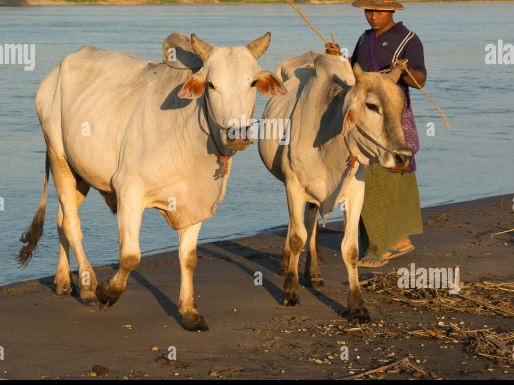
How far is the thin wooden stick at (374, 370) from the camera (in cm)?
475.8
